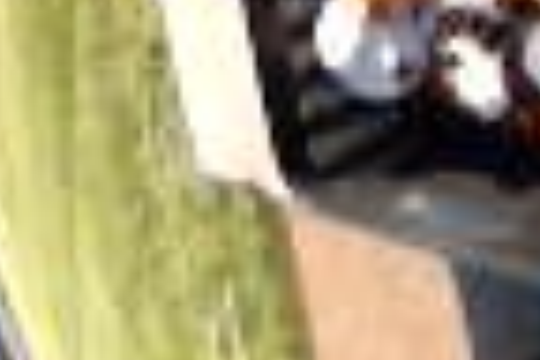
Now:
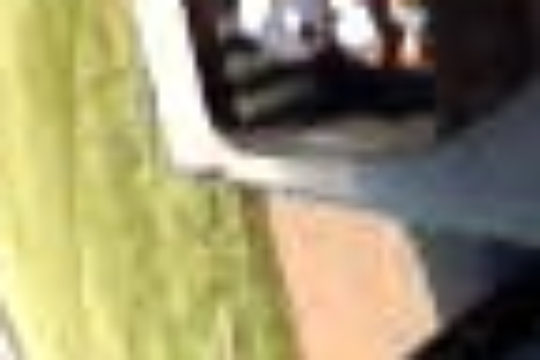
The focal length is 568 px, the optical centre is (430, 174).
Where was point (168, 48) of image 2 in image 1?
[213, 58]
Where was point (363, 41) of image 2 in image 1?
[488, 99]
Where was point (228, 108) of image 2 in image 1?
[302, 154]
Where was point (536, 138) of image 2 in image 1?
out of view
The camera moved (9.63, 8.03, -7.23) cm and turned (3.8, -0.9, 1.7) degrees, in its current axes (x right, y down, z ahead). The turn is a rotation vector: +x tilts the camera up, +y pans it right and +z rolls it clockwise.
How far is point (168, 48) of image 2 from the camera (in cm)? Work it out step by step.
In image 1: (213, 58)
Lens distortion: too large to triangulate
Depth ≈ 81.9 cm
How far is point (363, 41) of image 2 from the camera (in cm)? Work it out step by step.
In image 1: (488, 99)
Lens distortion: small
Without the rotation = (488, 99) rotated by (-3.8, 0.9, -1.7) degrees = (495, 135)
Shift in x = 495 - 363 = 132 px
Pixels from centre = 495 - 430 = 65 px
Depth = (focal length · move right - pixels from centre · move ahead) / shift = (568 · 9.63 - 65 · (-7.23)) / 132 = (5469.84 - (-469.95)) / 132 = 5939.79 / 132 = 45.0 cm
